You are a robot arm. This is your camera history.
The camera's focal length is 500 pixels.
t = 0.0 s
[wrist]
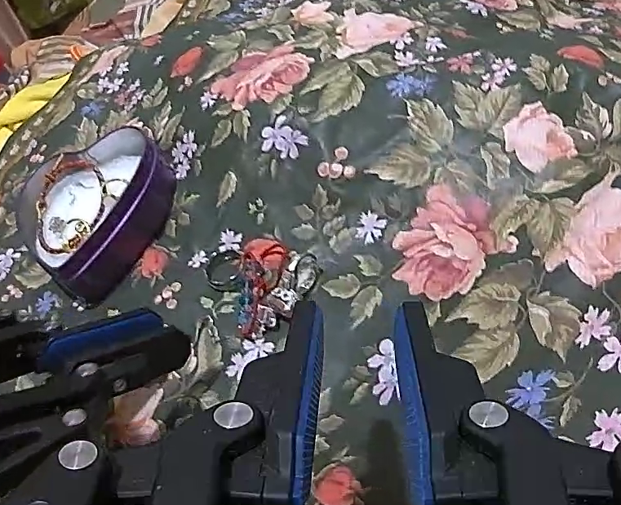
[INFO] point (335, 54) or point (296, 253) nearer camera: point (296, 253)
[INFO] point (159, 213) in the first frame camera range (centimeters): 27.7
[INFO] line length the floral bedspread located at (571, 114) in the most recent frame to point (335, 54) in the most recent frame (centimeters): 14.6
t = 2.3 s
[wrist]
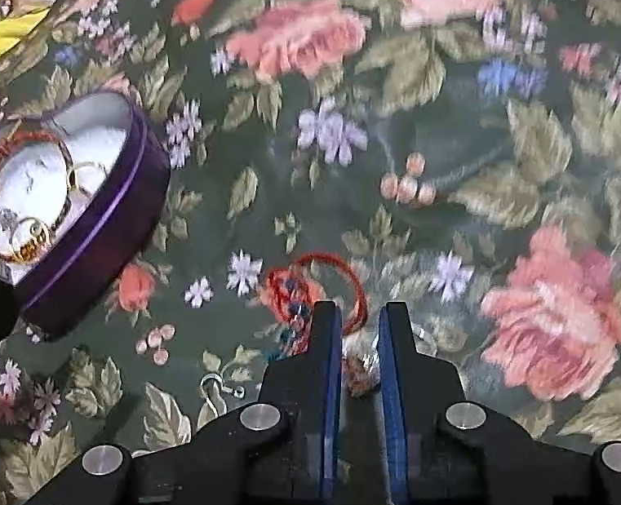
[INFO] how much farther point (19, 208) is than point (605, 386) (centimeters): 7.2
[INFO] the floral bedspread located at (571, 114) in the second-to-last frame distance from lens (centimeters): 21.3
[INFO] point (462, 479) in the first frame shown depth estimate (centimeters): 7.1
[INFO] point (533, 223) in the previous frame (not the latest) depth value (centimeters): 19.0
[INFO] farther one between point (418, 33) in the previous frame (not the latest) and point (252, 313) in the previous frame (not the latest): point (418, 33) in the previous frame (not the latest)
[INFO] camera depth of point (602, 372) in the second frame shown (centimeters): 12.7
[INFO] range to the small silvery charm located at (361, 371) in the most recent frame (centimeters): 15.7
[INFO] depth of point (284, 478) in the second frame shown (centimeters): 7.4
